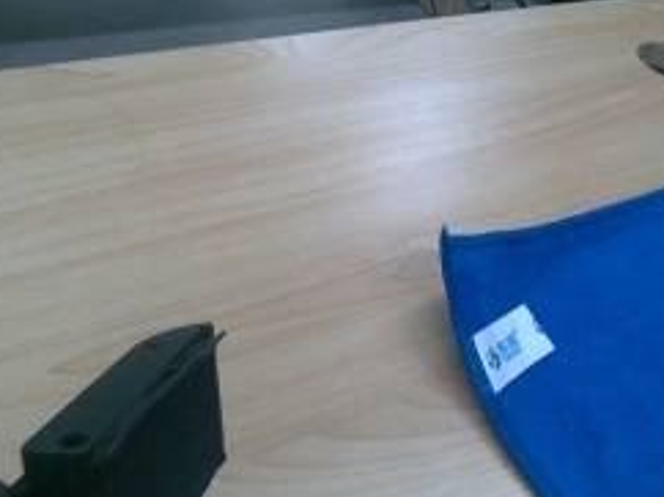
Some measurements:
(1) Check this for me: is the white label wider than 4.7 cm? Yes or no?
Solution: No.
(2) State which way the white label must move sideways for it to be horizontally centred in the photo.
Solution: Left.
